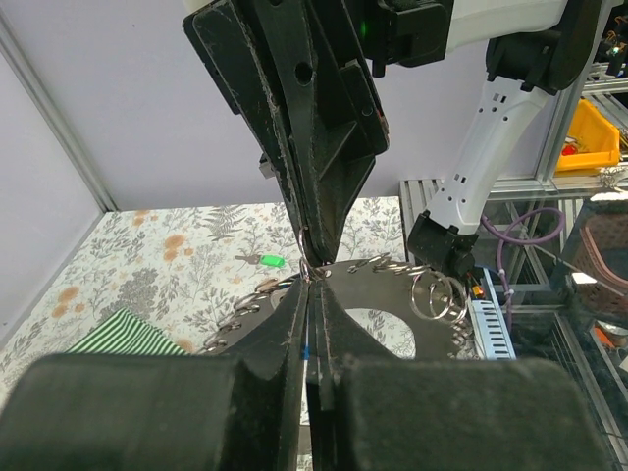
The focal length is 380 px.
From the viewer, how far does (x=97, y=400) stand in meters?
0.03

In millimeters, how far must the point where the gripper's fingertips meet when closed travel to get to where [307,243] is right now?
19

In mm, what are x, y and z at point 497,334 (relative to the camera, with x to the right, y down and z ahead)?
(267, 137, 556)

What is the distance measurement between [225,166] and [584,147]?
31.80 inches

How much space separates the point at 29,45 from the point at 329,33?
82.0cm

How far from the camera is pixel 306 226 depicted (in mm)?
159

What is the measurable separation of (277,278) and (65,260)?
0.49 metres

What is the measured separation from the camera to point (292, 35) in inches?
6.24

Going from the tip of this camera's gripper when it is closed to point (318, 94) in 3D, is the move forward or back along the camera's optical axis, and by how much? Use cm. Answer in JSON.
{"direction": "forward", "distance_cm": 3.7}

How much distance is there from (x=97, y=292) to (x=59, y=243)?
0.651ft

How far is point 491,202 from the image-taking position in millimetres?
812

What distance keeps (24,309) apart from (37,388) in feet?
2.94

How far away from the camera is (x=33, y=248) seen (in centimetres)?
76.7

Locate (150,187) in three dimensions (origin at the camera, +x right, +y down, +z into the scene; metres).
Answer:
(-0.407, -0.129, 0.932)

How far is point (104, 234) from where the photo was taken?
86.7cm

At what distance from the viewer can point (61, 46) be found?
2.358ft

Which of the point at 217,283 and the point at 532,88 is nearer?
the point at 532,88

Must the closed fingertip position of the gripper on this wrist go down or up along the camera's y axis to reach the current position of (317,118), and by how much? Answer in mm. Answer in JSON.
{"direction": "up", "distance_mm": 77}

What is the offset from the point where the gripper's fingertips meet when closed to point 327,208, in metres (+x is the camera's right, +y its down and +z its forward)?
(0.009, -0.033, 0.018)

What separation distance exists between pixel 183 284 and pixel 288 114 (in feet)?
2.03

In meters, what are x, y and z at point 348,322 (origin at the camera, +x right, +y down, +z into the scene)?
(0.008, 0.021, 0.098)

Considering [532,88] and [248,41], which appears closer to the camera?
[248,41]

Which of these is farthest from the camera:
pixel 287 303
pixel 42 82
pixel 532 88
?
pixel 42 82

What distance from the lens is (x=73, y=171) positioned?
87.5 centimetres

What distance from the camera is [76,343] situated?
62.5 cm

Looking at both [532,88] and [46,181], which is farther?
[46,181]

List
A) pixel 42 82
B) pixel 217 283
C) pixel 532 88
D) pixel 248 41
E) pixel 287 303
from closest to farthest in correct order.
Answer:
pixel 287 303 < pixel 248 41 < pixel 532 88 < pixel 217 283 < pixel 42 82
